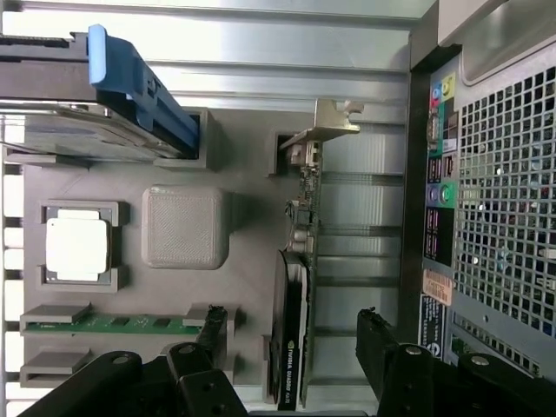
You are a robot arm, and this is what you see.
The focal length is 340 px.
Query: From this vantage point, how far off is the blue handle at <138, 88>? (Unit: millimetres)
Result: 110
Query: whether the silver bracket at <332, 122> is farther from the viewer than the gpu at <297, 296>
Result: no
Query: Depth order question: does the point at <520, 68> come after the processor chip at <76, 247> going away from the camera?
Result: no
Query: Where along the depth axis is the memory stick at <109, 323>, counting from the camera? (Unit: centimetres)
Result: 23.7
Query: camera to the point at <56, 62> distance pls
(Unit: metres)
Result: 0.102
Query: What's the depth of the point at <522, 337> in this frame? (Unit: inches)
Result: 6.0
